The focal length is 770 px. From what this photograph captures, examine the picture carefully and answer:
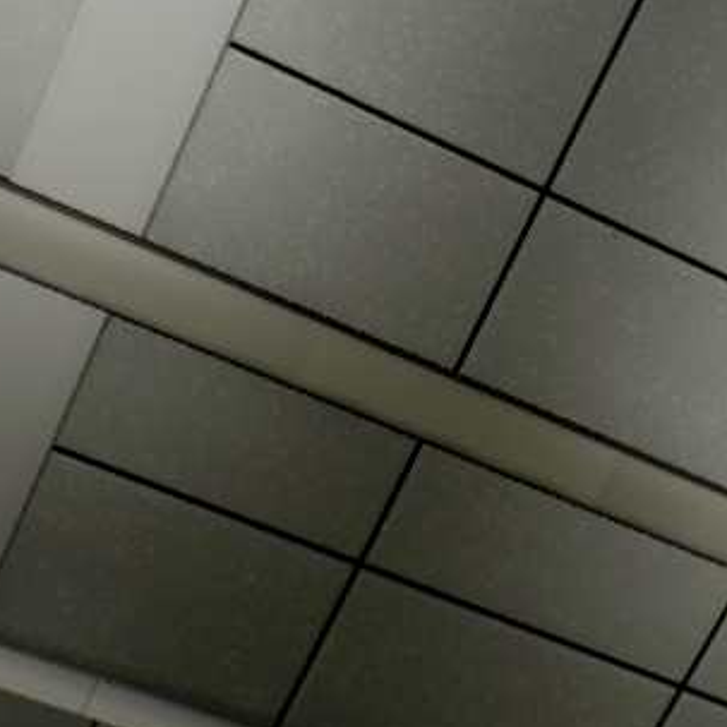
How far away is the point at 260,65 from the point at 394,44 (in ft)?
0.96

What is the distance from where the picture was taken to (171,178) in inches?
65.5

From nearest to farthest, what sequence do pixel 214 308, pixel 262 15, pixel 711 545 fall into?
pixel 262 15 < pixel 214 308 < pixel 711 545

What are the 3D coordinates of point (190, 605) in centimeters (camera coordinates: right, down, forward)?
(-40, 55, 204)

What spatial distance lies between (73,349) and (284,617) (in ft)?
2.73

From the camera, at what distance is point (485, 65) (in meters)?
1.57

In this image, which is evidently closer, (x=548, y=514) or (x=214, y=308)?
(x=214, y=308)

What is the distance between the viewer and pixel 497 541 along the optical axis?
1989 millimetres

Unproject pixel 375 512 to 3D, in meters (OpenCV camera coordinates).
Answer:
(0.04, 0.34, 1.96)

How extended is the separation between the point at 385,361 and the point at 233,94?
674 millimetres

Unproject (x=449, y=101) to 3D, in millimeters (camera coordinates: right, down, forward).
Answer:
(190, -575, 1602)

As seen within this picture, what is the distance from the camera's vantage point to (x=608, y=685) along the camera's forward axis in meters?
2.14

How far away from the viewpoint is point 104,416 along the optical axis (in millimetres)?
1864

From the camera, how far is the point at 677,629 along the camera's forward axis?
2086 mm

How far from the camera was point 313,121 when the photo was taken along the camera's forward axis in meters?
1.62

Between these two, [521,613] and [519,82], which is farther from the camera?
[521,613]

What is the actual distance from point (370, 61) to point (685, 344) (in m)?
0.99

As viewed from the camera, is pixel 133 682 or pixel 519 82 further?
pixel 133 682

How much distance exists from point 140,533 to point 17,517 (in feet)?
0.89

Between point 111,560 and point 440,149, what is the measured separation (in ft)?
4.05

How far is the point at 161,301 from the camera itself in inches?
67.1

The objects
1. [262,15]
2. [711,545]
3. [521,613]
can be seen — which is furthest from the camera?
[521,613]

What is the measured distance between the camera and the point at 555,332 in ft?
5.89
